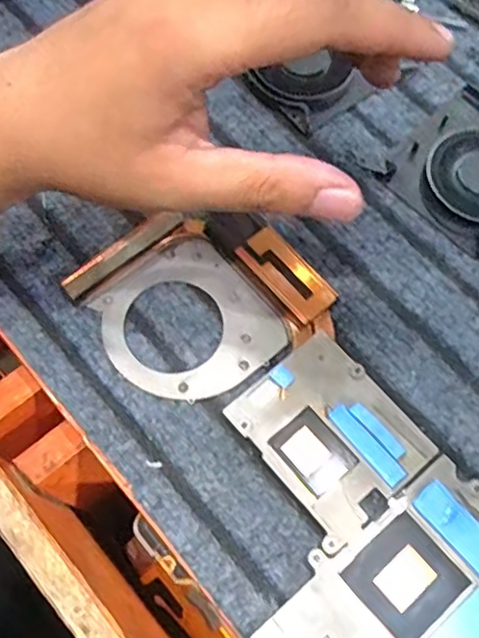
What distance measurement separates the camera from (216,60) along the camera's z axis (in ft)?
0.626

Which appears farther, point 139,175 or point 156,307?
point 156,307

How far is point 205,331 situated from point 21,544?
0.131 meters

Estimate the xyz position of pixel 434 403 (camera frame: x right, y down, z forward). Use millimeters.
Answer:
(95, 42, 302)

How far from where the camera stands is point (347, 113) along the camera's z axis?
1.199ft

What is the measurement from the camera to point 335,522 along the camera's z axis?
273 mm

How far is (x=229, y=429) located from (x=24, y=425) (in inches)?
4.91

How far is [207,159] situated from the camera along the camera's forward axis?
20.8cm

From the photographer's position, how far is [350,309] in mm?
319

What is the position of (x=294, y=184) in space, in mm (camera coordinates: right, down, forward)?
(18, -43, 205)

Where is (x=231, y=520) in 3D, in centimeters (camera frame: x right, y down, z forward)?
(-0.4, 9.3, 27.5)

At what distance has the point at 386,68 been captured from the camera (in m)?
0.232

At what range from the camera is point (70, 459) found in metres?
0.308

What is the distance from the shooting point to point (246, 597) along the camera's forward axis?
262 millimetres

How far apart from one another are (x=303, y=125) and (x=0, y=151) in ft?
0.628

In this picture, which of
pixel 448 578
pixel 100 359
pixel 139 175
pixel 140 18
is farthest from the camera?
pixel 100 359

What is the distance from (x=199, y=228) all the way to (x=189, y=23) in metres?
0.143

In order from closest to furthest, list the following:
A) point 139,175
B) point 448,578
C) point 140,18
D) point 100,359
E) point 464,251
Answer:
1. point 140,18
2. point 139,175
3. point 448,578
4. point 100,359
5. point 464,251

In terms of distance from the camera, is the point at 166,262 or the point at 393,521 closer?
the point at 393,521

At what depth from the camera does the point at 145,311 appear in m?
0.313

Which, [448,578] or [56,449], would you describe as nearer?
[448,578]

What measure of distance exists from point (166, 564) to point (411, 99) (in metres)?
0.309

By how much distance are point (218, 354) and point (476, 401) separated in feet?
0.421
